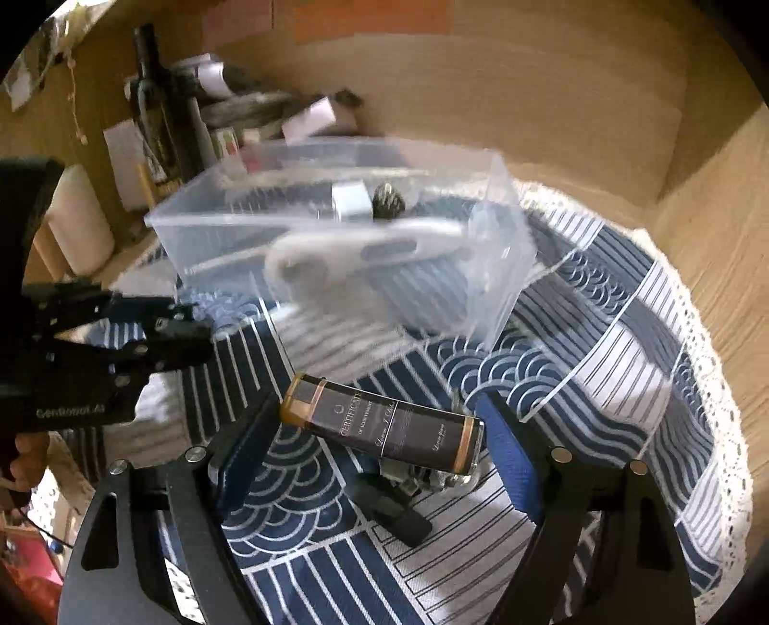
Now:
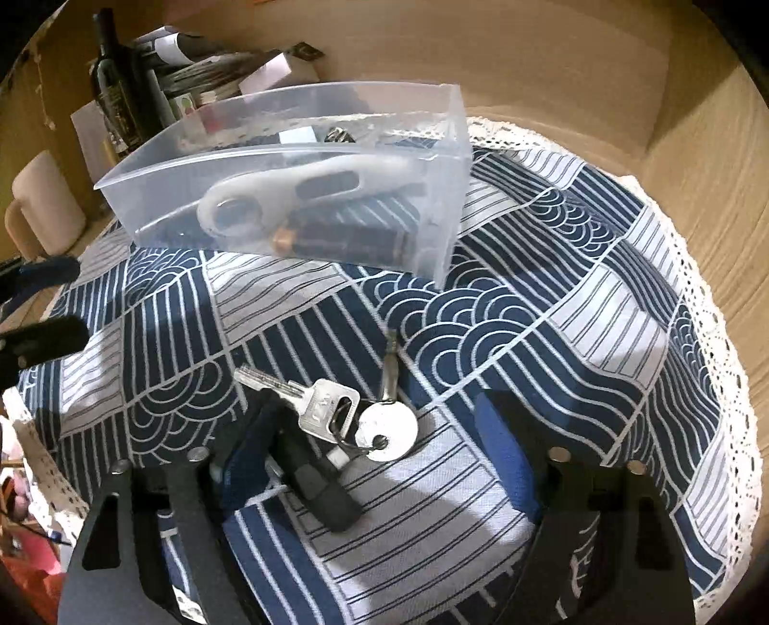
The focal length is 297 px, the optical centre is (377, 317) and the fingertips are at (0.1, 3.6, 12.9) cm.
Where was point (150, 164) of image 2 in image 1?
[209, 209]
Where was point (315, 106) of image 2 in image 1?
[358, 157]
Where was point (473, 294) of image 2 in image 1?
[516, 356]
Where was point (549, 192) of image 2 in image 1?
[573, 254]
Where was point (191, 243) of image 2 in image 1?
[248, 290]
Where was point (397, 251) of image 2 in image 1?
[452, 316]
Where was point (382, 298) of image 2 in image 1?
[444, 361]
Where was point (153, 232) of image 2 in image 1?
[205, 275]
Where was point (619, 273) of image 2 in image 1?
[633, 330]
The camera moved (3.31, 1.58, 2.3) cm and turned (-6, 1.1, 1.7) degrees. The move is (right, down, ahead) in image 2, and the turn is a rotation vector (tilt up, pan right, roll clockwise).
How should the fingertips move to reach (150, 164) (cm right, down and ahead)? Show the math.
In image 1: (209, 209)
Lens distortion: too large to triangulate
Depth ~ 17.4 cm
Right of the camera ~ -19.7 cm
Down from the camera ~ -13.3 cm
Offset = (right, down, depth) - fingertips = (-19.7, -13.3, 17.4) - (0.1, 3.6, 12.9) = (-19.8, -16.9, 4.5) cm
Between the fingers? no
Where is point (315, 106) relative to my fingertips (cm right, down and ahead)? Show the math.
In image 1: (358, 157)
Lens distortion: too large to triangulate
Depth ~ 22.6 cm
Right of the camera ~ -5.9 cm
Down from the camera ~ -20.2 cm
Offset = (right, down, depth) - fingertips = (-5.9, -20.2, 22.6) - (0.1, 3.6, 12.9) = (-6.0, -23.8, 9.7) cm
Between the fingers? no
